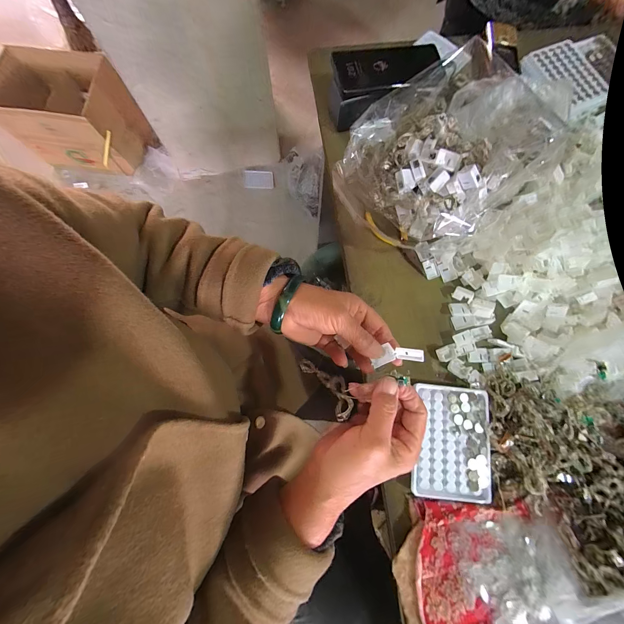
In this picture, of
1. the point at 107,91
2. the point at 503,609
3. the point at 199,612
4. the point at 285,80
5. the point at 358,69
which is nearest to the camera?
the point at 199,612

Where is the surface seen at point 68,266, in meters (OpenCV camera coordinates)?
(-0.148, -0.028, 0.165)

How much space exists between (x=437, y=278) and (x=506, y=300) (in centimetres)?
9.1

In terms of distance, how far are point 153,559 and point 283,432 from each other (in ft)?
0.726

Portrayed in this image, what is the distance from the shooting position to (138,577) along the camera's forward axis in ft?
0.533

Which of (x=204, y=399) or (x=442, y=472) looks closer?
(x=204, y=399)

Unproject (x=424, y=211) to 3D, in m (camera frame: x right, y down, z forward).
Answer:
(0.147, -0.131, 0.356)

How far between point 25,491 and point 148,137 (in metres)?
1.392

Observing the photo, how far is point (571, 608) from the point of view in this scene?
0.277m

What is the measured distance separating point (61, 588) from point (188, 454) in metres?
0.112

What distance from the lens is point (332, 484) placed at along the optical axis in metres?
0.228

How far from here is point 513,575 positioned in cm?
30.4

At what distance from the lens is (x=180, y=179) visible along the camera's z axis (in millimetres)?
1183

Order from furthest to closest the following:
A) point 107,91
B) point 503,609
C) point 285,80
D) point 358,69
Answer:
point 285,80 > point 107,91 > point 358,69 > point 503,609

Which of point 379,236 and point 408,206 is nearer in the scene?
point 408,206

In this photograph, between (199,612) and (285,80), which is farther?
(285,80)

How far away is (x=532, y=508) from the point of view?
315 mm

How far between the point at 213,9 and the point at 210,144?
1.378ft

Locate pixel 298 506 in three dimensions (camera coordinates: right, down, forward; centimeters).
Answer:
(-1.1, 17.0, 23.8)

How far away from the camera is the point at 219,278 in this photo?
0.909 feet

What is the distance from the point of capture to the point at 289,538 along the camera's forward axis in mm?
227

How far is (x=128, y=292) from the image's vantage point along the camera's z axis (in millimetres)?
190

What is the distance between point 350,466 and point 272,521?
90 millimetres
